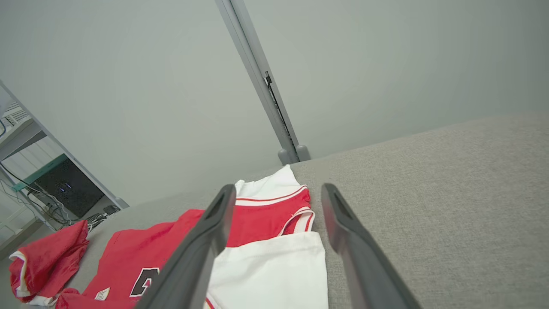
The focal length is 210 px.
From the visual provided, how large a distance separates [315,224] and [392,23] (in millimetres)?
536

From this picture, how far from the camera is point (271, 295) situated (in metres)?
0.205

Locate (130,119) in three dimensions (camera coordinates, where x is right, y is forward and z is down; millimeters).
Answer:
(-548, 806, -134)

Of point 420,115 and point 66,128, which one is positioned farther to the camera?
point 66,128

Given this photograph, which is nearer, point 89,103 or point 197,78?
point 197,78

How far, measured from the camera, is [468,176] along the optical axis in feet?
0.804

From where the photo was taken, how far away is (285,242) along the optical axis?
0.796 ft

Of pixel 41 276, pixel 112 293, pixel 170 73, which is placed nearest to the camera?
pixel 112 293

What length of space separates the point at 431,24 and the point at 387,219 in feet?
1.750

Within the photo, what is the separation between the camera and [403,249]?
20.3 centimetres

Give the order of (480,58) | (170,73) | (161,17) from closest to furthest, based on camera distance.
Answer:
(480,58) → (161,17) → (170,73)

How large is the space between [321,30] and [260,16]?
0.545 ft

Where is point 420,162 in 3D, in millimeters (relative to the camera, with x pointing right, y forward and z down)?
(210, 297, 12)

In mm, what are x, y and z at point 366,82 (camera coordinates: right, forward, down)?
(267, 598, -203)

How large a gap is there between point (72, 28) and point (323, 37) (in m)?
0.790

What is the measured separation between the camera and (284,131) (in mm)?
736

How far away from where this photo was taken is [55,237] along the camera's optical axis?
0.441 metres

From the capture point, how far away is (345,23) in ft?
1.742

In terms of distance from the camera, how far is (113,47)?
0.663m

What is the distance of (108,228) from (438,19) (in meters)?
0.964

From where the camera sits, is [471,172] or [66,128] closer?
[471,172]

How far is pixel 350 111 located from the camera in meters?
0.651

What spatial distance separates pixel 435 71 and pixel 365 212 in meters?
0.523
